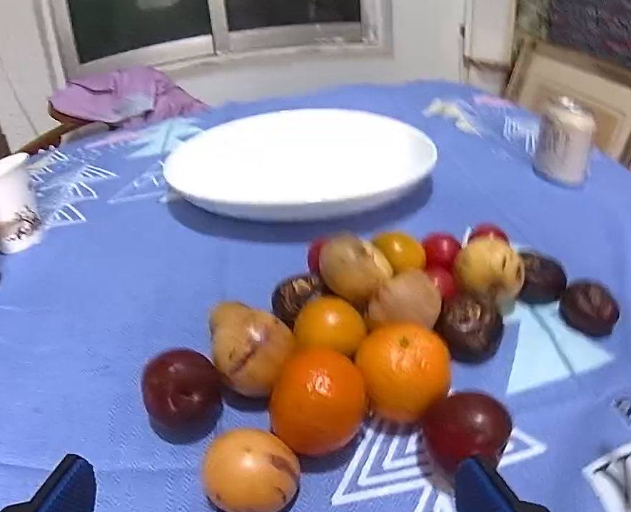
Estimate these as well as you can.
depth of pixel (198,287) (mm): 296
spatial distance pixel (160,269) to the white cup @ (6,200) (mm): 181
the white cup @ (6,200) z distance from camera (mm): 333
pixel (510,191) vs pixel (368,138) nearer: pixel (510,191)
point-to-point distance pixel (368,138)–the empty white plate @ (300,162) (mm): 85
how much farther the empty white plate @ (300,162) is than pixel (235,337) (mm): 261
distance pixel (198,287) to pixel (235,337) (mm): 106
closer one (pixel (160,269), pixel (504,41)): pixel (160,269)
